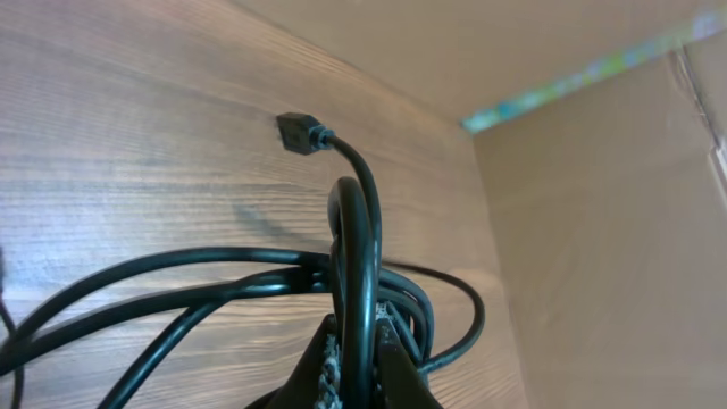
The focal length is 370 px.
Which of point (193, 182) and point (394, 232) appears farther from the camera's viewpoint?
point (394, 232)

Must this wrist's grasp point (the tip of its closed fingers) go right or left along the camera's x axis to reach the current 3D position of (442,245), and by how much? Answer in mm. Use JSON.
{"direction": "right", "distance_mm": 152}

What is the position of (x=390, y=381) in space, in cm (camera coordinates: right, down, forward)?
(0.4, 3.1, 6.5)

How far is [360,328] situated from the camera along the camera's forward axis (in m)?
0.081

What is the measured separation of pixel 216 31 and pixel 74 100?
0.200 meters

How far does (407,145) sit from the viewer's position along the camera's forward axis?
2.398 ft

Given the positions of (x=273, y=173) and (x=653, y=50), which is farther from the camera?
(x=653, y=50)

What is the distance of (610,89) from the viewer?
777 mm

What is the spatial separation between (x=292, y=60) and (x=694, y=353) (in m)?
0.834

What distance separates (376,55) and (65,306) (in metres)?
0.565

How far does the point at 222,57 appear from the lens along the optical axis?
0.464 m

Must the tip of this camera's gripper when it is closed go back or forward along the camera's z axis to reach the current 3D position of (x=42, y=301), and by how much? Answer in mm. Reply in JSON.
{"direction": "forward", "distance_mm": 184}

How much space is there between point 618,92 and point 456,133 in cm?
34.5

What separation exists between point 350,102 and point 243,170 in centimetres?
26.4

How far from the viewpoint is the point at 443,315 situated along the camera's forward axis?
25.96 inches

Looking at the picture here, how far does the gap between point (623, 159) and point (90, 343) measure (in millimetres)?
894

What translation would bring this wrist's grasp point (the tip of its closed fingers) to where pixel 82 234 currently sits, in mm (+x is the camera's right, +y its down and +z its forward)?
(-238, -9, 213)

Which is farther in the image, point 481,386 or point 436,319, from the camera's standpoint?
point 481,386

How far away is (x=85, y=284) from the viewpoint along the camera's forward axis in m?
0.301

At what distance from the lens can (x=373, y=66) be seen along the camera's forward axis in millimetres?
680

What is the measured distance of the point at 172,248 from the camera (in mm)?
358

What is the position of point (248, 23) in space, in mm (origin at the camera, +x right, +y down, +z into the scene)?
(-162, -253, 510)

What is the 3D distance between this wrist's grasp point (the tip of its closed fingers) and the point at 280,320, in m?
0.355

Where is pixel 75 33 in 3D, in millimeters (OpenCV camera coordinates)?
(-275, -163, 347)

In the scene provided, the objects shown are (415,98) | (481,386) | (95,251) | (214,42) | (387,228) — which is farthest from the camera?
(415,98)

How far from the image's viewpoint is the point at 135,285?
32.7 cm

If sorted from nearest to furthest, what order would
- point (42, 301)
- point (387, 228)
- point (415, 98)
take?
1. point (42, 301)
2. point (387, 228)
3. point (415, 98)
